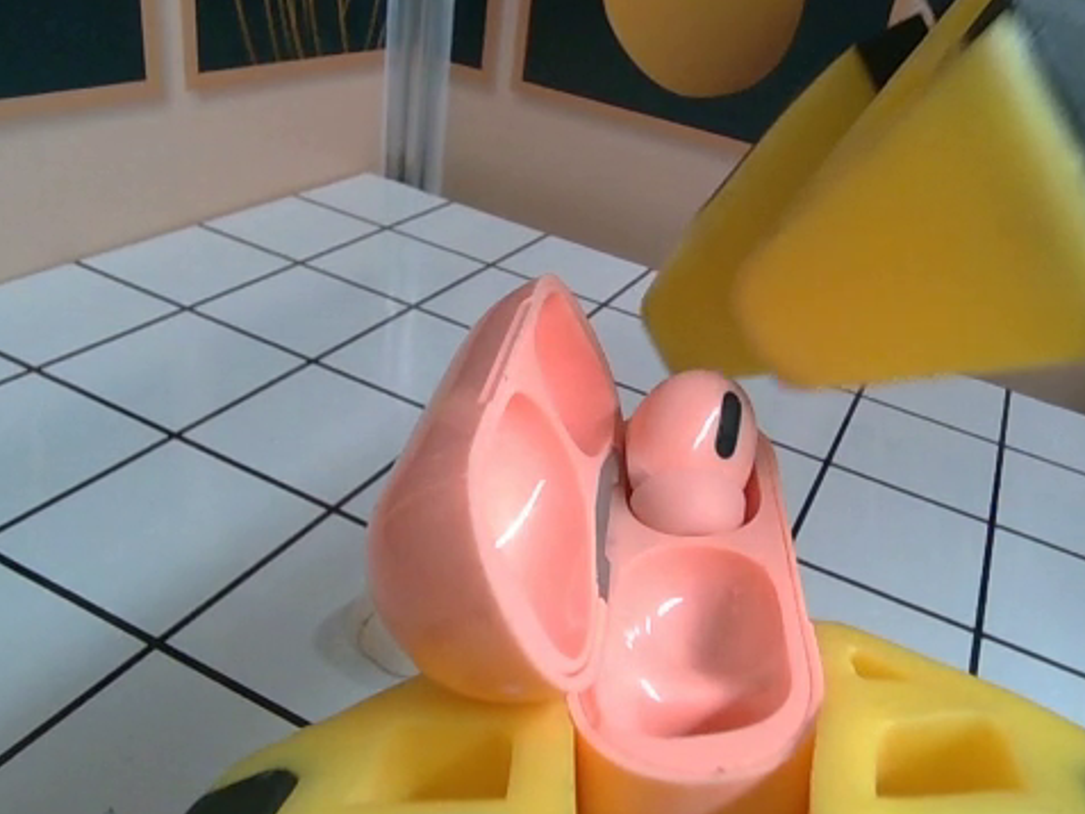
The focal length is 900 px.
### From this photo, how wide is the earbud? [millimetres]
Approx. 14 mm.

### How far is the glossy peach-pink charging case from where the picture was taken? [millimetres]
Approx. 67 mm.

